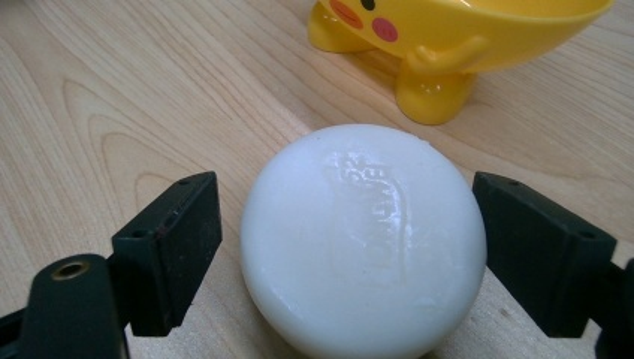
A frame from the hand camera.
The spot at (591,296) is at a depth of 6 centimetres.
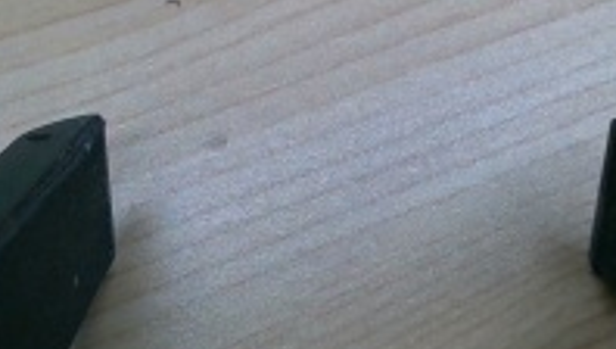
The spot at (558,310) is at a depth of 10 centimetres.
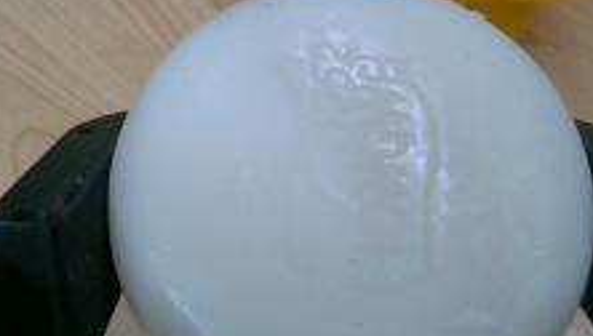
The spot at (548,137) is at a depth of 8 centimetres.
